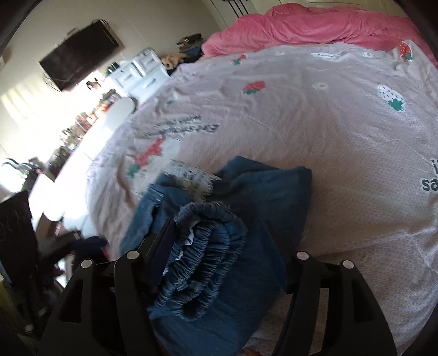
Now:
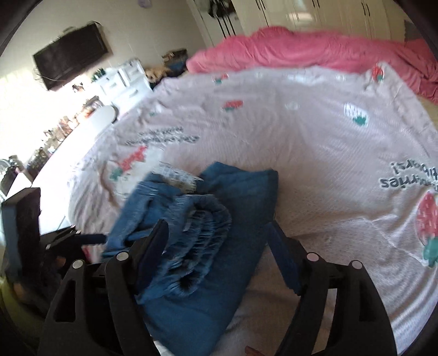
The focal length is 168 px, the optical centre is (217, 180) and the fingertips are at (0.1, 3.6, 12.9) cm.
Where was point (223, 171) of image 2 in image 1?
[245, 168]
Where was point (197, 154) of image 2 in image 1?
[217, 146]
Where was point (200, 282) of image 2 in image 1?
[208, 306]
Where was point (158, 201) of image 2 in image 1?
[164, 209]
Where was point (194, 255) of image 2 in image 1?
[204, 274]
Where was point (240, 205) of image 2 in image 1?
[265, 211]
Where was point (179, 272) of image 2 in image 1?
[184, 296]
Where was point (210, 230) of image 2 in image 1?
[225, 244]
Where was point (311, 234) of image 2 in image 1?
[347, 251]
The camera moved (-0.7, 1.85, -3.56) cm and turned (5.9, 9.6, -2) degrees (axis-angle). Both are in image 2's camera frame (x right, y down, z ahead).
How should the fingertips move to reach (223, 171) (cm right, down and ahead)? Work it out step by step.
Match in image 1: (245, 168)
Lens distortion: small
With the camera's turn undone = (245, 168) rotated by (-5.9, -9.6, 2) degrees = (217, 186)
Shift in y = 186 − 171 = 15 px
Pixels from centre = 186 − 180 = 6 px
Depth = (focal length × move down − pixels from centre × move ahead) ÷ shift = (168 × 1.85 − 6 × (-3.56)) ÷ 15 = (310.8 − (-21.36)) ÷ 15 = 332.16 ÷ 15 = 22.1 cm
Right of the camera = (x − centre x) × depth ÷ focal length = (223 − 217) × 22.1 ÷ 168 = 0.8 cm
Down from the camera = (y − centre y) × depth ÷ focal length = (171 − 180) × 22.1 ÷ 168 = -1.2 cm
From the fingertips = (right, down, depth) − fingertips = (0.8, -1.2, 22.1) − (0.1, 3.6, 12.9) = (0.7, -4.8, 9.2) cm
Between the fingers? no
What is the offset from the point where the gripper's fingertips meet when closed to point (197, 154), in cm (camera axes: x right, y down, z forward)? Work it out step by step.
Match in image 1: (217, 146)
Lens distortion: small
With the camera's turn undone = (217, 146) rotated by (-5.9, -9.6, 2) degrees = (190, 163)
Shift in y = 163 − 154 = 9 px, too small to triangulate
Estimated depth ≈ 30.1 cm
Right of the camera = (x − centre x) × depth ÷ focal length = (197 − 217) × 30.1 ÷ 168 = -3.6 cm
Down from the camera = (y − centre y) × depth ÷ focal length = (154 − 180) × 30.1 ÷ 168 = -4.7 cm
From the fingertips = (right, down, depth) − fingertips = (-3.6, -4.7, 30.1) − (0.1, 3.6, 12.9) = (-3.7, -8.3, 17.2) cm
Between the fingers? no
